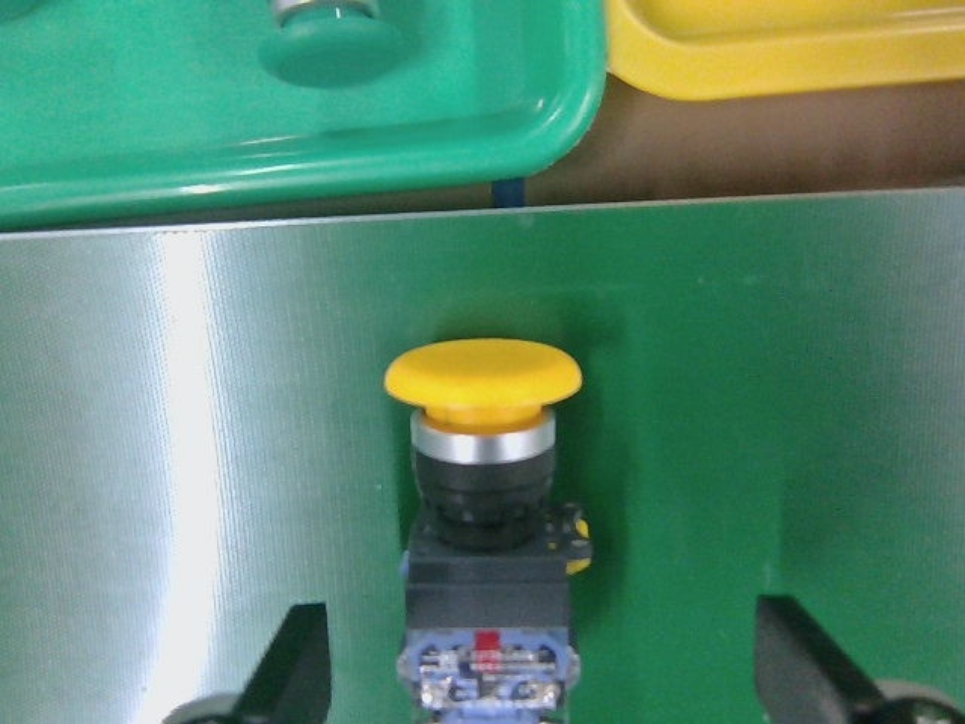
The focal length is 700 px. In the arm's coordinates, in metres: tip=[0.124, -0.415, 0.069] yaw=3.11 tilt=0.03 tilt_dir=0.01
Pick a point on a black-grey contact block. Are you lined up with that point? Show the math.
Black-grey contact block: pixel (486, 590)
Where the gripper would land: (538, 619)
Gap right in the image ≈ -0.011 m
Gap up in the image ≈ 0.014 m
Image right, in the arm's axes = (cos(yaw), sin(yaw)) = (cos(3.11), sin(3.11)) = (-1.000, 0.032)
Image up, in the arm's axes = (-sin(yaw), cos(yaw)) = (-0.032, -1.000)
Move = gap right × image right + gap up × image up = -0.011 × (-1.000, 0.032) + 0.014 × (-0.032, -1.000) = (0.011, -0.014) m
New position = tip + move = (0.124, -0.415) + (0.011, -0.014) = (0.135, -0.429) m
Distance to move = √(0.011² + (-0.014)²) = 0.018 m
Lined up (within 0.02 m)? 0.018 < 0.02, so yes
